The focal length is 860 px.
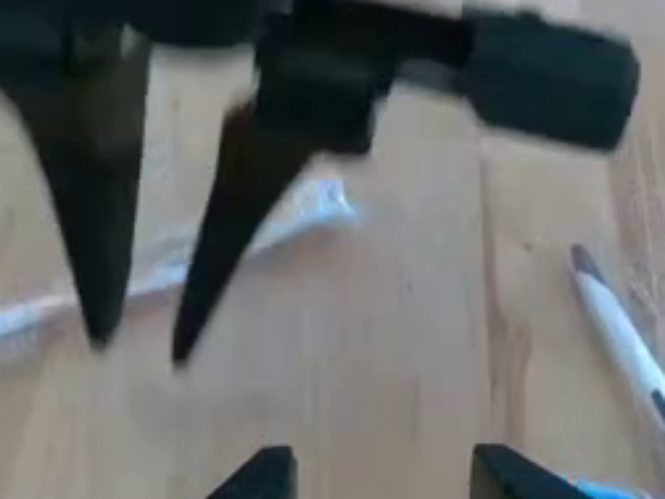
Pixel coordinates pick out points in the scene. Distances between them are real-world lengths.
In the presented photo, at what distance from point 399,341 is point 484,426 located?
38mm

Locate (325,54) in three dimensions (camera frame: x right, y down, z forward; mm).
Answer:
(-2, -37, 169)

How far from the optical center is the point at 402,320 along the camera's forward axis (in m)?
0.277

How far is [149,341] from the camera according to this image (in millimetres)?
268

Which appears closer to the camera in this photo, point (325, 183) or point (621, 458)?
point (621, 458)

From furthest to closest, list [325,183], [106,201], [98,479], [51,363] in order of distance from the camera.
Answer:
[325,183] → [51,363] → [98,479] → [106,201]

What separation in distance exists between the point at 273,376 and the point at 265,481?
0.564ft

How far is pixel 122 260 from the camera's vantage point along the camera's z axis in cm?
21.1

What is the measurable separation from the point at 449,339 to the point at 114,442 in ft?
0.357

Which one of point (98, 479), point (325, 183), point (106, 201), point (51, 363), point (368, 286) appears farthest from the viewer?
point (325, 183)

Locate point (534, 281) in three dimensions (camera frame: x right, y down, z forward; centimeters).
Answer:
(6.7, 1.1, 28.9)

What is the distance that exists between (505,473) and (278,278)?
196 millimetres

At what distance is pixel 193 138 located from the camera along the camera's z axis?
32.4 centimetres

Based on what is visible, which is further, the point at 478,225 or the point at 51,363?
the point at 478,225

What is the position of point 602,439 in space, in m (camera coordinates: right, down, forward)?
(0.080, 0.057, 0.254)

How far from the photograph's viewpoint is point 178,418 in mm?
252

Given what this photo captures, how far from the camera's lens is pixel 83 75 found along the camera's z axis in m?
0.178

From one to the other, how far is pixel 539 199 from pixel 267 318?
0.359 ft

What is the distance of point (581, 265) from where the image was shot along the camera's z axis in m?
0.292

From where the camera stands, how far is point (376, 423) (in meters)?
0.254

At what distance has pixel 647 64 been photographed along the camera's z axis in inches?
14.15

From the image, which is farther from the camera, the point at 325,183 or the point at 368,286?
the point at 325,183

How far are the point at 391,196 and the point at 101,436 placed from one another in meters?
0.132
